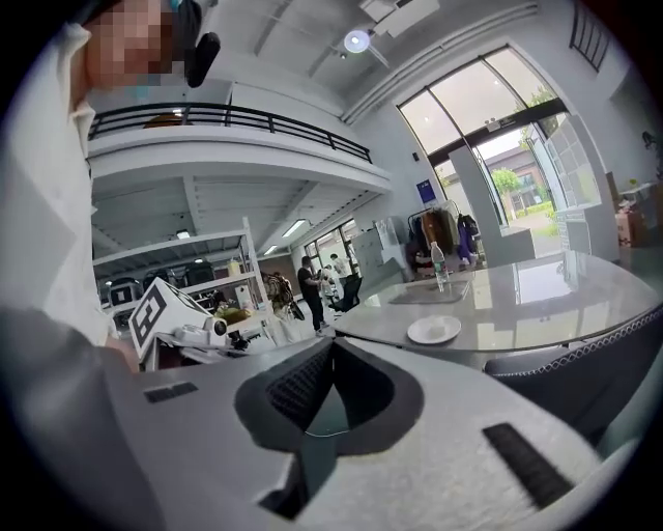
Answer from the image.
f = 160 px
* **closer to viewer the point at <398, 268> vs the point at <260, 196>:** The point at <260, 196>.
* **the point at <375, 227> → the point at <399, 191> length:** 3 feet.
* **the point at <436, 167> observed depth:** 9 feet.
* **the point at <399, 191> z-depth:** 11 feet.
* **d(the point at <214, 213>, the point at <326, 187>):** 8 feet.
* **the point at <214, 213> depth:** 8 feet.
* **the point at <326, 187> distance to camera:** 10 feet.
